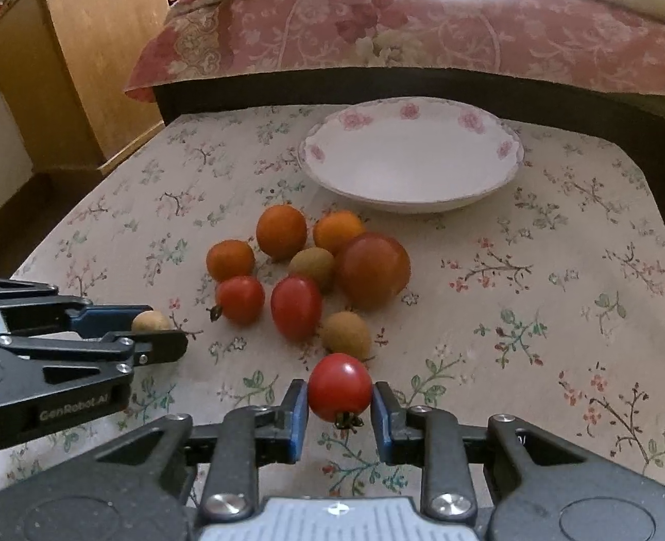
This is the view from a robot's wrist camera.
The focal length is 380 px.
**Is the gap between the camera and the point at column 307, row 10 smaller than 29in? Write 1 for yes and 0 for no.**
1

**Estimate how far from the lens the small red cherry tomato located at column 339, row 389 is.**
5.3in.

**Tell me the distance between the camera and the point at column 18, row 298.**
6.3in.

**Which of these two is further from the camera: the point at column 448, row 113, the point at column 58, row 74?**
The point at column 58, row 74.

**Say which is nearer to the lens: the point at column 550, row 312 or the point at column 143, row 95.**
The point at column 550, row 312.

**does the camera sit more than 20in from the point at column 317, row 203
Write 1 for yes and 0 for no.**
0

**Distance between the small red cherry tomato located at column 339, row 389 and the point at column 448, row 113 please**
12.1in.

